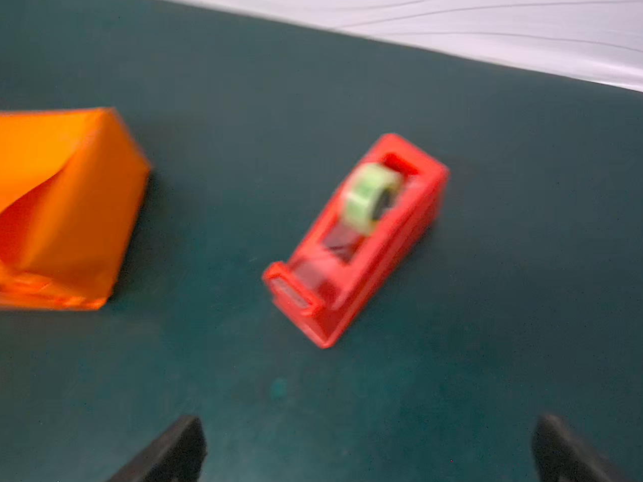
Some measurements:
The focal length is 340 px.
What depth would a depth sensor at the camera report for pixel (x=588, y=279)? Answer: 27.3 cm
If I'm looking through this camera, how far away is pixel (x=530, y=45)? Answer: 36.5 cm
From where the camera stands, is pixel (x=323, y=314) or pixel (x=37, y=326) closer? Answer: pixel (x=323, y=314)
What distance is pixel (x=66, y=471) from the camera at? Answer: 26.8 cm
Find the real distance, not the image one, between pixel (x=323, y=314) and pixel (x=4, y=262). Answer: 20.7 cm
